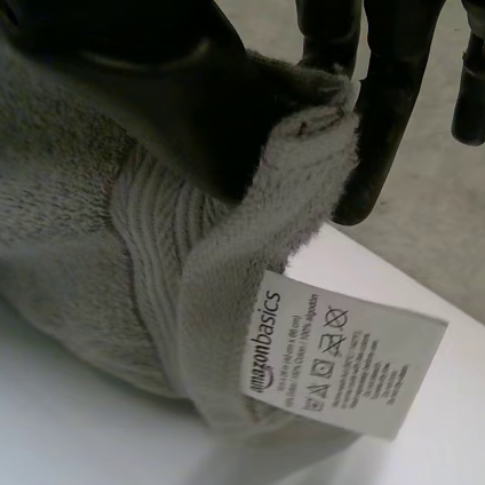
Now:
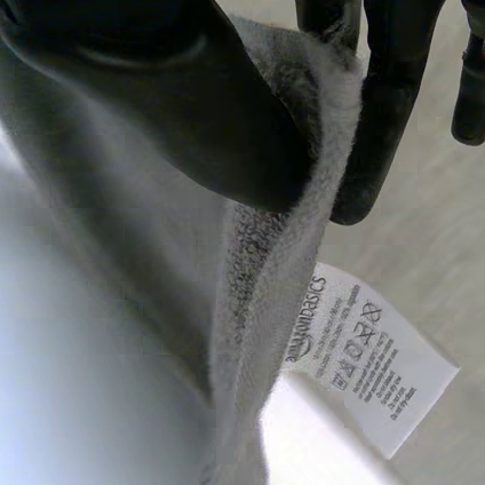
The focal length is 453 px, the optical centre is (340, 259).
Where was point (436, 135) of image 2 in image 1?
out of view
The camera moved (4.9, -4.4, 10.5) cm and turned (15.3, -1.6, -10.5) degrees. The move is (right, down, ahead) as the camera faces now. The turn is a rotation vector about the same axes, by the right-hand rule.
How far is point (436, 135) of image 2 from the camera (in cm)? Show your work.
Match in image 1: out of view, so can't triangulate
Depth ≈ 60.4 cm
